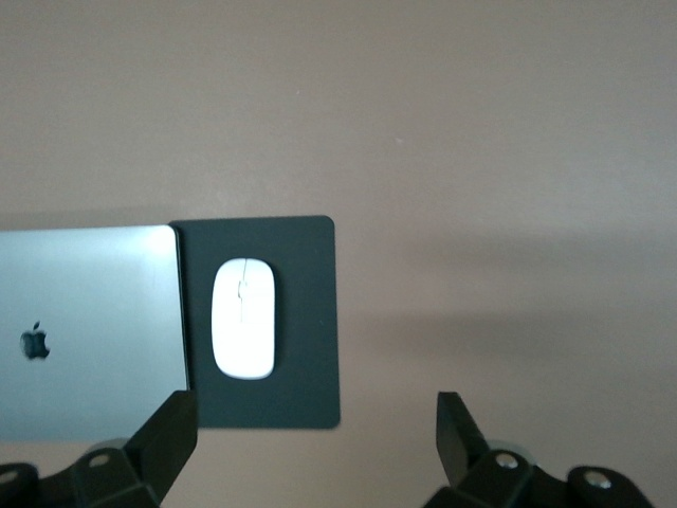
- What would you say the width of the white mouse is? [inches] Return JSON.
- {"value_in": 2.3}
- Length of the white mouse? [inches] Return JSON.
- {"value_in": 4.5}
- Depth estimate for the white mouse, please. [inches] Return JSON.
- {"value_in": 14.9}
